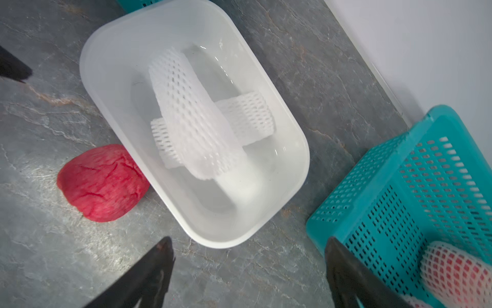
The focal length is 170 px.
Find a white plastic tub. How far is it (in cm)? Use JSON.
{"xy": [221, 210], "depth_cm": 23.7}
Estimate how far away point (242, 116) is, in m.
0.220
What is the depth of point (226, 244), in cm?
17.5
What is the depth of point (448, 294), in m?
0.257
